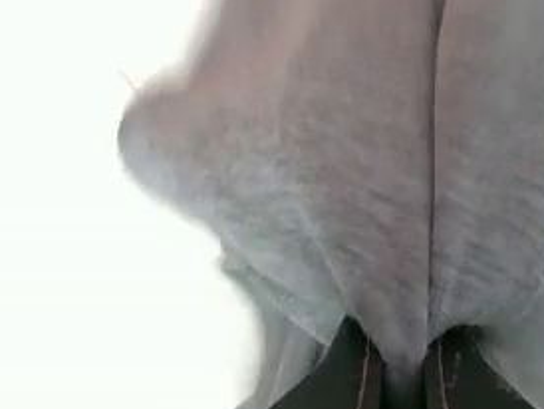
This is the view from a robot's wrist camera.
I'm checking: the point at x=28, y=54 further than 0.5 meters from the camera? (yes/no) no
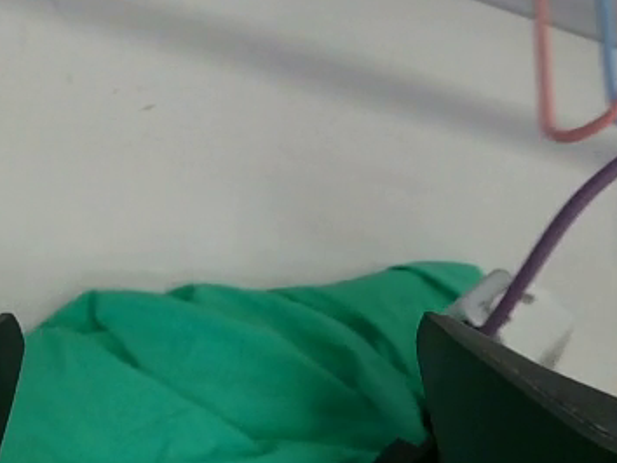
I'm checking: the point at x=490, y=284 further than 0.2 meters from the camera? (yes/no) yes
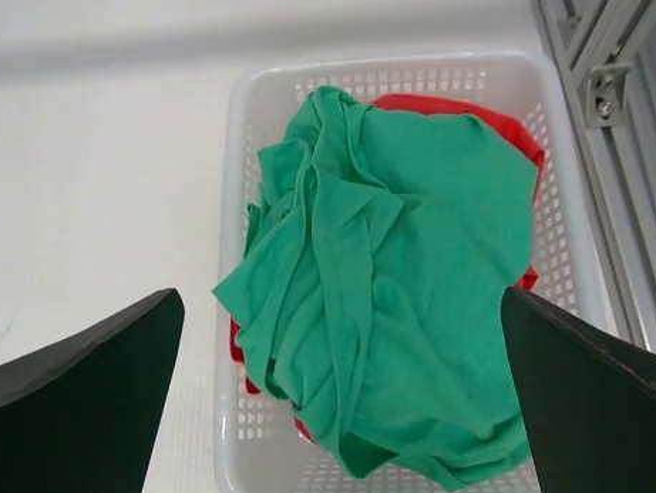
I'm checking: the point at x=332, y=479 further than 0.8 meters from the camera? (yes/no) no
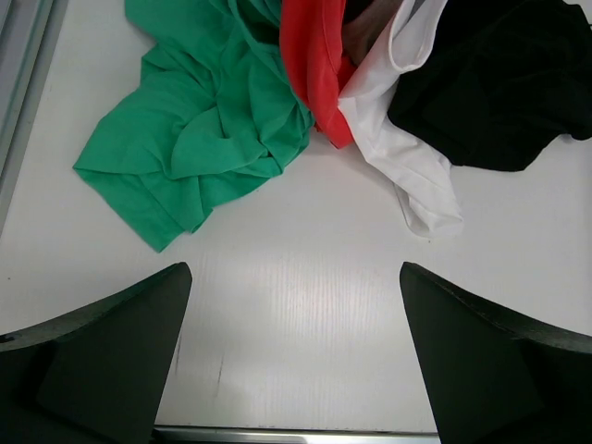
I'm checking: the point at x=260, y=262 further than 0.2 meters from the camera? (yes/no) yes
